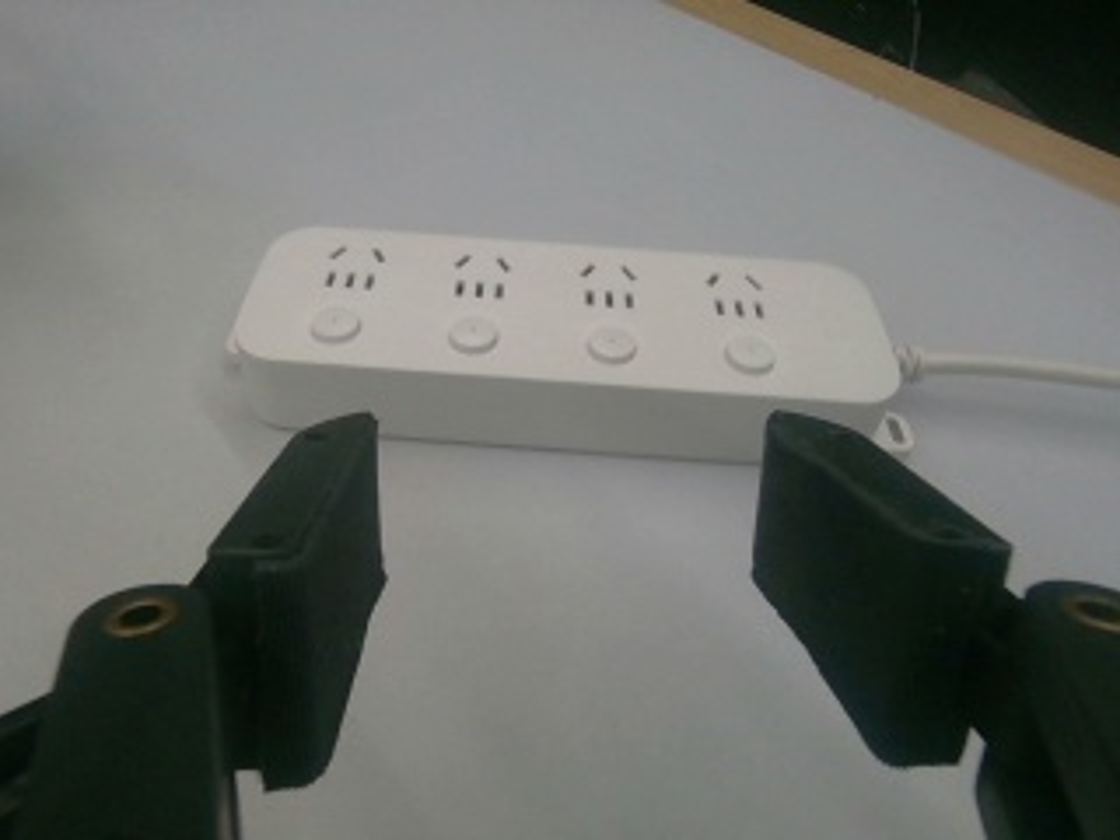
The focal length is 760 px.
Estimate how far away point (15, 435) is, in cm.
23.8
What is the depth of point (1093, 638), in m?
0.063
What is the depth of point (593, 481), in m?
0.236
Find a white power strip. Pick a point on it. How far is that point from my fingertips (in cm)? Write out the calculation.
Where the fingertips would meet: pixel (549, 464), depth ≈ 11.2 cm
White power strip: pixel (498, 341), depth ≈ 23.0 cm
Ahead = object depth - fingertip depth = 23.0 - 11.2 = 11.8 cm
Right of the fingertips ≈ -0.6 cm
Down from the fingertips ≈ -3.0 cm
Straight-line distance = √(ahead² + right² + down²) = √(11.8² + (-0.6)² + (-3.0)²) = 12.2 cm
